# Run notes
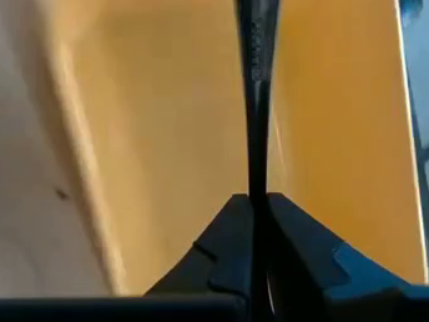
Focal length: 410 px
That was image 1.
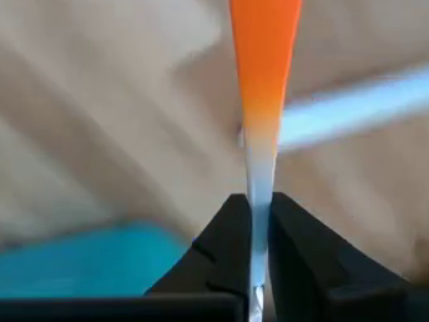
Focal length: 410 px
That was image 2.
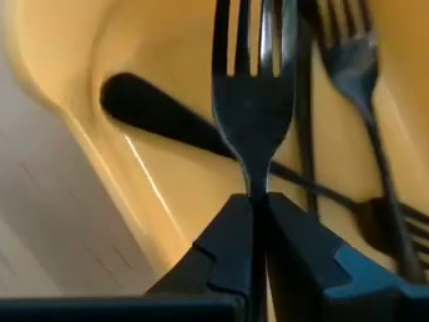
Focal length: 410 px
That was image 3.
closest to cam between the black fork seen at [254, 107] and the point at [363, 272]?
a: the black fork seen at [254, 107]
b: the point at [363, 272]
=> b
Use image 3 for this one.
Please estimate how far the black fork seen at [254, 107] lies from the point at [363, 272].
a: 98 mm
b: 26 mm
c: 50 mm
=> c
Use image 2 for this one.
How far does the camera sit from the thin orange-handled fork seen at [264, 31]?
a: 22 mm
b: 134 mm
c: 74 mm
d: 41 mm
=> c
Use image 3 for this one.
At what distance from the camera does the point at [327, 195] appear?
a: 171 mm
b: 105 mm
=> a
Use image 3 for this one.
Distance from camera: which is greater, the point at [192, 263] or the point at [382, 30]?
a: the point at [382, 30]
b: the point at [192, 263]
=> a
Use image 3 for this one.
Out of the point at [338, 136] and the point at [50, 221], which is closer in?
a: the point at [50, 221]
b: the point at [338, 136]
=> a
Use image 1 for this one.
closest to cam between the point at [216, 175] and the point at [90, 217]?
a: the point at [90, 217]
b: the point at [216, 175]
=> a
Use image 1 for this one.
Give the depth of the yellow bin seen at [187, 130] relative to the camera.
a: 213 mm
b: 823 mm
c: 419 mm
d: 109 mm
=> a
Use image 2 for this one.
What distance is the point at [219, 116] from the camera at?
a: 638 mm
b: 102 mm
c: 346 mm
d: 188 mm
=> d
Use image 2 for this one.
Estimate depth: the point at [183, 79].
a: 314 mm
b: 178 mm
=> b
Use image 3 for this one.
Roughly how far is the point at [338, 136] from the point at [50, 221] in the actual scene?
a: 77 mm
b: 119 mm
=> b
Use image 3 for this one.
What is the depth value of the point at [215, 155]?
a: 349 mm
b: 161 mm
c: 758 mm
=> b
